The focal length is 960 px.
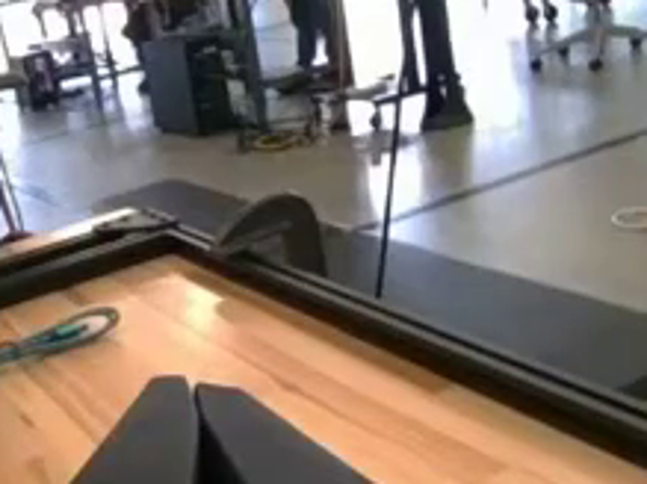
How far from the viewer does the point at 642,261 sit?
2686mm

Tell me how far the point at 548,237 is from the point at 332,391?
8.042 feet

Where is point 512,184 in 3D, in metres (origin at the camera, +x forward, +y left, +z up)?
(3.473, -0.611, 0.195)

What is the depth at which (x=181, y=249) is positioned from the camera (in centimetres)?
81.4

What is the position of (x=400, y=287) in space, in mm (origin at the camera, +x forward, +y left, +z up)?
(2698, -189, -124)

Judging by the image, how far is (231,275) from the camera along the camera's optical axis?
2.465ft

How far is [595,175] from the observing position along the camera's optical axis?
3420 millimetres

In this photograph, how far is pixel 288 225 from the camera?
0.77 m

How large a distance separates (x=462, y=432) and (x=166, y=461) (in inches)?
17.43

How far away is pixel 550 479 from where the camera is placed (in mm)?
469

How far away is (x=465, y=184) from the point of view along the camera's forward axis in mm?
3508

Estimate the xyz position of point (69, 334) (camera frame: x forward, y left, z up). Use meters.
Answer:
(0.661, 0.180, -0.066)

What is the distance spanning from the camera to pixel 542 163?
365.3cm

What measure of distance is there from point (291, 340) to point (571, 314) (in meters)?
1.88

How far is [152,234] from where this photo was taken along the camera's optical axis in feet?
2.73
